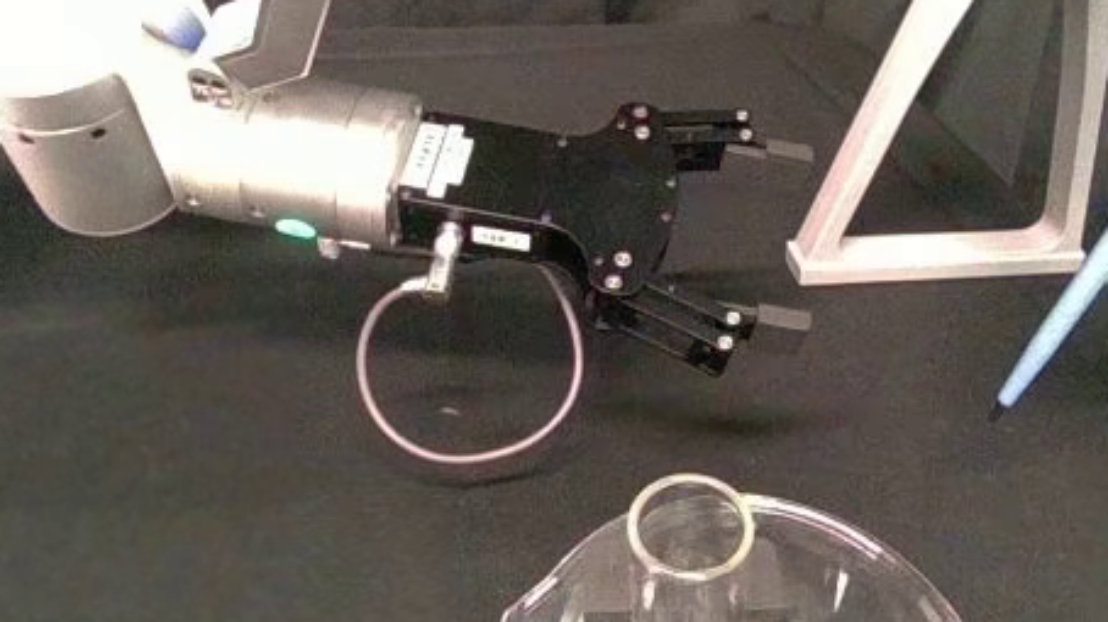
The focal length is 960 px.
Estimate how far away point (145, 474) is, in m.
0.370
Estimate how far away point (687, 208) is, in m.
0.555
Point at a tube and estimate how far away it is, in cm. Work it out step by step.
Location: (689, 523)
Opposite edges: (633, 619), (743, 619)
Size in pixels = 743 - 633 = 110 px
True size ≈ 1.6 cm
Depth = focal length * true size / size in pixels = 960 * 1.6 / 110 = 14.0 cm
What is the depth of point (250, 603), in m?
0.327
